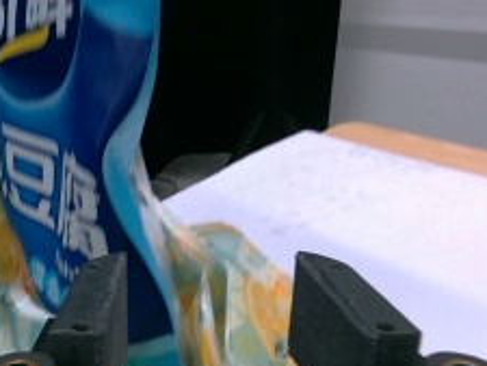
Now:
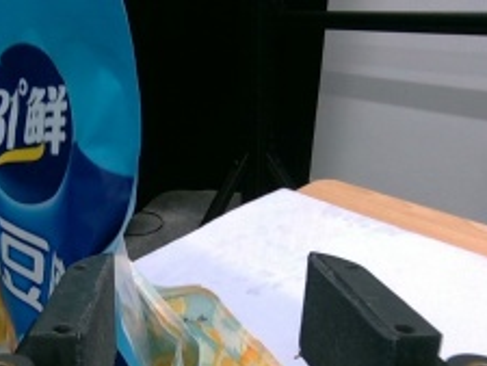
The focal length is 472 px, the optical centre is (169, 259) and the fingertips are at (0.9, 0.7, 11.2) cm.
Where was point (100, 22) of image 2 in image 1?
out of view
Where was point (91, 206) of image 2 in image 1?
[104, 79]
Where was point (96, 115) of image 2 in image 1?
out of view
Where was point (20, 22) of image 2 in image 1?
out of view
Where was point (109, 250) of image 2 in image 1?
[124, 129]
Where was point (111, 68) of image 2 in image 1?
out of view
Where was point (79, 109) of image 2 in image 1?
out of view
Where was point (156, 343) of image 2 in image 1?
[179, 272]
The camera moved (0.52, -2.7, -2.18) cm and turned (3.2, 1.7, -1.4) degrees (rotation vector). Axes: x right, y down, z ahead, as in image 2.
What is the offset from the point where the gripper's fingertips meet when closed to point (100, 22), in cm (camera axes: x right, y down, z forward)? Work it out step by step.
Same point in image 1: out of view, so can't triangulate
Estimated depth: about 15.0 cm
Right of the camera = (x - centre x) * depth / focal length = (100 - 169) * 15.0 / 472 = -2.2 cm
Down from the camera = (y - centre y) * depth / focal length = (22 - 259) * 15.0 / 472 = -7.5 cm
Offset = (right, down, depth) - fingertips = (-2.2, -7.5, 15.0) - (0.9, 0.7, 11.2) = (-3.1, -8.2, 3.8) cm
Between the fingers? no
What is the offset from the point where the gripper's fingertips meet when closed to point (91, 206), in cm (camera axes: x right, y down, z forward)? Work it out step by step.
Same point in image 1: (104, 79)
Lens distortion: small
With the camera's turn undone = (104, 79) rotated by (-3.2, -1.7, 1.4) degrees = (95, 106)
Parallax in y = 106 - 206 = -100 px
Pixels from centre = 106 - 259 = -153 px
Depth = (focal length * move down - pixels from centre * move ahead) / parallax = (472 * (-2.7) - (-153) * (-2.18)) / (-100) = (-1274.4 - 333.54) / (-100) = -1607.94 / (-100) = 16.1 cm
Right of the camera = (x - centre x) * depth / focal length = (91 - 169) * 16.1 / 472 = -2.7 cm
Down from the camera = (y - centre y) * depth / focal length = (206 - 259) * 16.1 / 472 = -1.8 cm
Offset = (right, down, depth) - fingertips = (-2.7, -1.8, 16.1) - (0.9, 0.7, 11.2) = (-3.6, -2.5, 4.9) cm
Between the fingers? no
